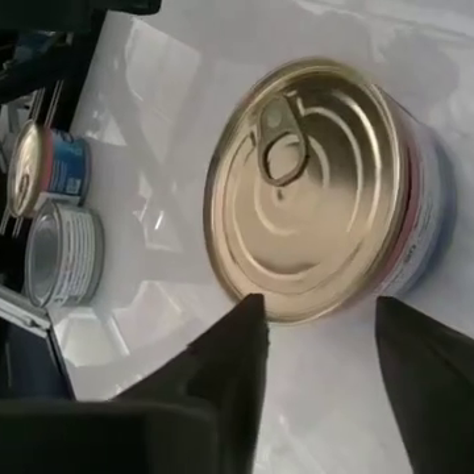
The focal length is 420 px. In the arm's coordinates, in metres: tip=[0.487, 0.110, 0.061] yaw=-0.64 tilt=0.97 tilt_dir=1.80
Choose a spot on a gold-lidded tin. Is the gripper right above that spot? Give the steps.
Gold-lidded tin: pixel (307, 196)
Where the gripper would land: (429, 313)
Gap right in the image ≈ -0.017 m
Gap up in the image ≈ 0.037 m
Image right, in the arm's axes = (cos(yaw), sin(yaw)) = (cos(-0.64), sin(-0.64)) = (0.802, -0.597)
Image up, in the arm's axes = (-sin(yaw), cos(yaw)) = (0.597, 0.802)
Move = gap right × image right + gap up × image up = -0.017 × (0.802, -0.597) + 0.037 × (0.597, 0.802) = (0.008, 0.040) m
New position = tip + move = (0.487, 0.110) + (0.008, 0.040) = (0.495, 0.150) m
Length of the move = √(0.008² + 0.040²) = 0.041 m
Lined up (within 0.02 m)? 0.041 ≥ 0.02, so no
